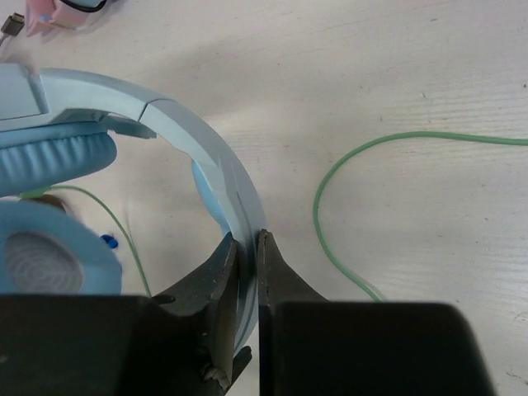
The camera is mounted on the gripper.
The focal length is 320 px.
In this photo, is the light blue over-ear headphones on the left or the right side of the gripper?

left

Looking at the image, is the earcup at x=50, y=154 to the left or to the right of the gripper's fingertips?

left

